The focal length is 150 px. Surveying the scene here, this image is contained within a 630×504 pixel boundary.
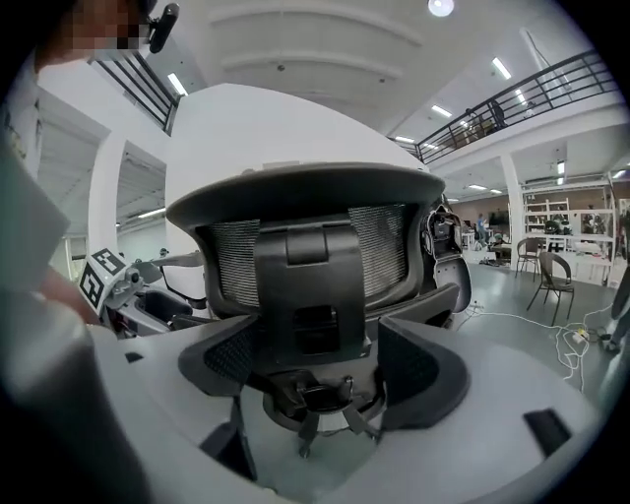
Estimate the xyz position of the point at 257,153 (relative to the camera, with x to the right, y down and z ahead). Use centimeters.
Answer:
(-70.1, -111.8, 151.5)

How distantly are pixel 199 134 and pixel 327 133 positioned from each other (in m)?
1.71

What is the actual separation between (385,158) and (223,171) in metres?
2.15

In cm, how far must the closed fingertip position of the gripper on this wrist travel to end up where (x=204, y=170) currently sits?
213.5

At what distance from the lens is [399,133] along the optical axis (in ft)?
16.07

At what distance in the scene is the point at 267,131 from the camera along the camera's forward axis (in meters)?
1.51

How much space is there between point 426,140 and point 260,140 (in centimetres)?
506.8

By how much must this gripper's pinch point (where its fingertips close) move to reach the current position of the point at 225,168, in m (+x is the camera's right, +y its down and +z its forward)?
(-1.063, -0.982, 1.365)

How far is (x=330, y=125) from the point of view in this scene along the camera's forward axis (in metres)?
1.65

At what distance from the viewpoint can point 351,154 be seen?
1.74 metres

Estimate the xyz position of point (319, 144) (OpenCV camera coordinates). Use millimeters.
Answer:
(33, -1294, 1640)

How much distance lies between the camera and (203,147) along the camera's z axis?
139.5cm

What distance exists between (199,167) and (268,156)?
88.8cm

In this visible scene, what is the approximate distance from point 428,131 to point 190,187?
7.85m

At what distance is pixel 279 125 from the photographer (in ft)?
5.01

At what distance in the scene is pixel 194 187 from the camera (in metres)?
1.43

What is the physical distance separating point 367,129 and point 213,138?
2.12 meters

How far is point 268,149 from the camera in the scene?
1532mm

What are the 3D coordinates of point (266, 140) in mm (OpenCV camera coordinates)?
(-611, -1299, 1518)

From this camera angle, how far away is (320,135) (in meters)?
1.64
